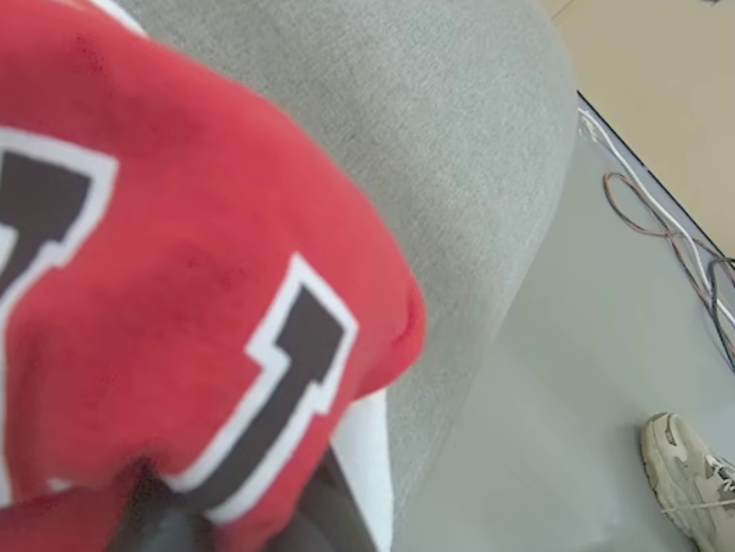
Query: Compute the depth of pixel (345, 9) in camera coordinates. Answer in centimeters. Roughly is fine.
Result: 33 cm
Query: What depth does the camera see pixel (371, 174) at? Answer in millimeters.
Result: 285 mm
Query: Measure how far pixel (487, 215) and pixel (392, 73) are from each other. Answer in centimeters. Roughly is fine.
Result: 8 cm
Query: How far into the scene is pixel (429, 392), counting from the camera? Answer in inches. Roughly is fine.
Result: 10 in
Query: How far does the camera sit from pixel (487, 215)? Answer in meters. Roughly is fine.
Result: 0.33 m
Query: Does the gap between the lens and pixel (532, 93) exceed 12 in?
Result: Yes
